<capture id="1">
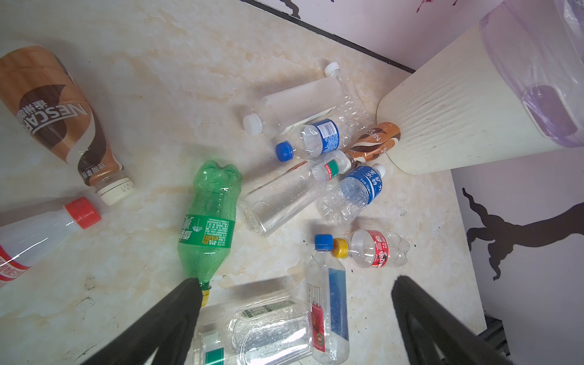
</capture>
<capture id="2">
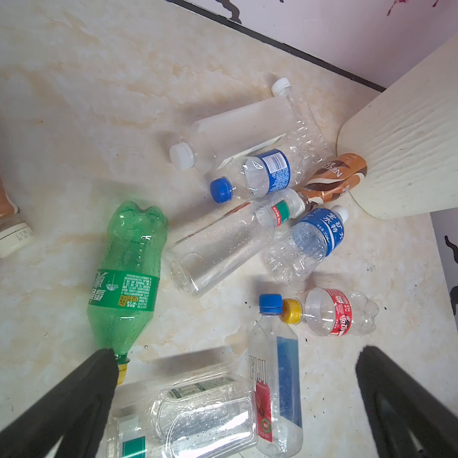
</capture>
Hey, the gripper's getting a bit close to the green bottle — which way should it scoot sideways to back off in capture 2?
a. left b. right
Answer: b
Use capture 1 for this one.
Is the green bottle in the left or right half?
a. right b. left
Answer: b
